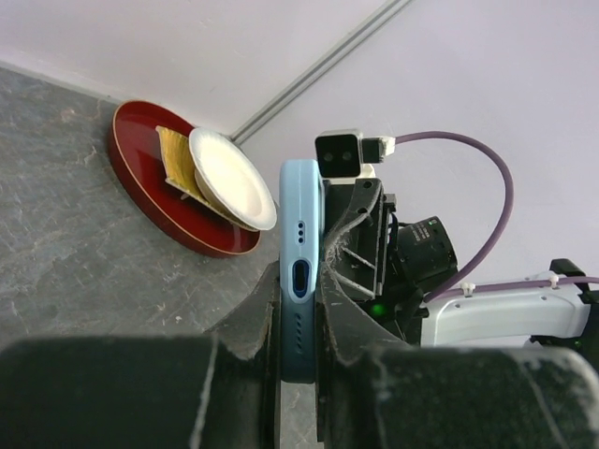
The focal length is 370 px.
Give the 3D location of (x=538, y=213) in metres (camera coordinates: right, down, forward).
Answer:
(0.493, -0.025, 0.767)

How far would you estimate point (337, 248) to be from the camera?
242mm

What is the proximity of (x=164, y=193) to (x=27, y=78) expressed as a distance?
0.680 feet

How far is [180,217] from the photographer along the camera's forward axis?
20.71 inches

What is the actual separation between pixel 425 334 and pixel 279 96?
0.710 meters

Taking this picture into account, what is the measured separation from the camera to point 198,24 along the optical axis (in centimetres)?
57.5

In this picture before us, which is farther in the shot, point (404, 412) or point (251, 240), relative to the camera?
point (251, 240)

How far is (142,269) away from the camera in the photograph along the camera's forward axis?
416mm

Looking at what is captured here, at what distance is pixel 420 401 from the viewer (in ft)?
0.102

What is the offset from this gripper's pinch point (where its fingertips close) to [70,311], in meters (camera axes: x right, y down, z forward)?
(-0.203, 0.056, 0.168)

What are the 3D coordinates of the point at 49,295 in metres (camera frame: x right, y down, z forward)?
(-0.219, 0.059, 0.310)

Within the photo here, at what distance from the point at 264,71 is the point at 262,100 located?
0.365ft

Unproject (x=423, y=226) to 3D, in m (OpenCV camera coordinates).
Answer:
(0.117, 0.001, 0.362)

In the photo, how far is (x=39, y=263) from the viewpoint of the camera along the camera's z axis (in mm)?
319

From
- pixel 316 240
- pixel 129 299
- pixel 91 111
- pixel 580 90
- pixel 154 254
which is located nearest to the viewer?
pixel 316 240

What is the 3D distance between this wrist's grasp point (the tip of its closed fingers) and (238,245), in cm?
47.0

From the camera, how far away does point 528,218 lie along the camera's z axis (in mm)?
775

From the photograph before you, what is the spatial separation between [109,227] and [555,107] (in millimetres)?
843

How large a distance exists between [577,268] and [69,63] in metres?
0.706

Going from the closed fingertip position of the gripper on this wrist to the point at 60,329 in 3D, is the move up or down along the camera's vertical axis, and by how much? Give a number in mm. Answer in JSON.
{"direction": "down", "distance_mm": 68}

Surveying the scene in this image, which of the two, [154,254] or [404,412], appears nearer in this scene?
[404,412]

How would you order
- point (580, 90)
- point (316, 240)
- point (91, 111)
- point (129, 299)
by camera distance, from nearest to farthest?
point (316, 240) → point (129, 299) → point (91, 111) → point (580, 90)

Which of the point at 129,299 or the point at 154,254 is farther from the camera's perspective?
the point at 154,254

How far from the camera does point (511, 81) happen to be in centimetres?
76.9

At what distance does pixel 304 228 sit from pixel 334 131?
9.87 inches

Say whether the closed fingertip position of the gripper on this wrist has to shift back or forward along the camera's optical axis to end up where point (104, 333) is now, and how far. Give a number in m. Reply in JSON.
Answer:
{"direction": "forward", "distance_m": 0.182}

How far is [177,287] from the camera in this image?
1.464 feet
